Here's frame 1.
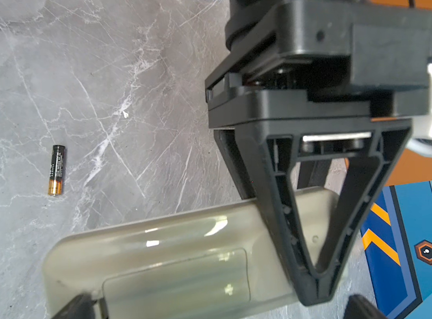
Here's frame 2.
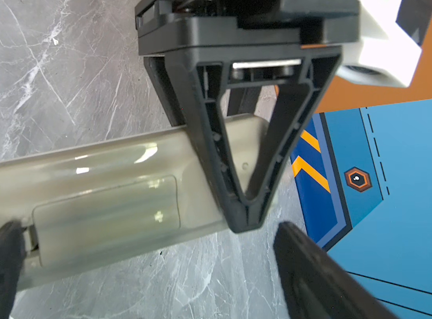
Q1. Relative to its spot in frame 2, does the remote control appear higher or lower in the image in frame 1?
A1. lower

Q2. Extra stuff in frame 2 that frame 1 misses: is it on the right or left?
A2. right

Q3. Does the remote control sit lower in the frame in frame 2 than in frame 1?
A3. no

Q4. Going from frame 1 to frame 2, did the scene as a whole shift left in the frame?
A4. yes

